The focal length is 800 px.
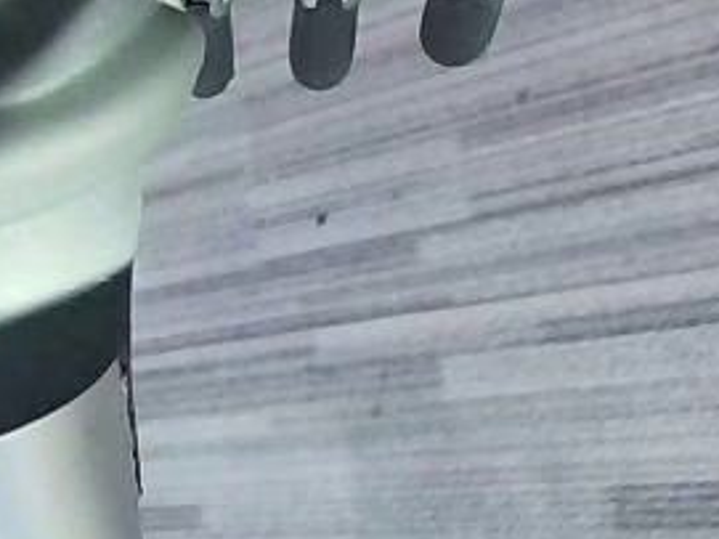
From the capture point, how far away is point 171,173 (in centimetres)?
74.4

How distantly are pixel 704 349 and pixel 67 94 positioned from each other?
0.563m

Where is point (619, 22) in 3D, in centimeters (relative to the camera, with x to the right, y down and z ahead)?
(18.3, -17.9, 61.9)

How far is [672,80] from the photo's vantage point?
1.967 ft

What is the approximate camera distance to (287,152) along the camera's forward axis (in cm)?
70.0

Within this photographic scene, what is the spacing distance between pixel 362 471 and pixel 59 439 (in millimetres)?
578

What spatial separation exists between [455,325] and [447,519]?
138 mm

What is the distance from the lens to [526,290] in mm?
607

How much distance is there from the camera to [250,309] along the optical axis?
68.7 centimetres

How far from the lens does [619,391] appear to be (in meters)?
0.574

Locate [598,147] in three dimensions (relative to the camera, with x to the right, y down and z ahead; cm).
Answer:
(16.4, -8.7, 60.8)

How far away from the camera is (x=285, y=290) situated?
2.224 ft

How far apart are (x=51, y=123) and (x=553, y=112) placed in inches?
23.74

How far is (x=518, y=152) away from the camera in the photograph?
62.8 centimetres

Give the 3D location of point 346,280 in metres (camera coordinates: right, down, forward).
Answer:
(-0.012, 0.008, 0.659)

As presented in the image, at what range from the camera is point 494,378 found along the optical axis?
60.4 cm

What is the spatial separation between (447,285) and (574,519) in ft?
0.584

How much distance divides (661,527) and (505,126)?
0.955 ft
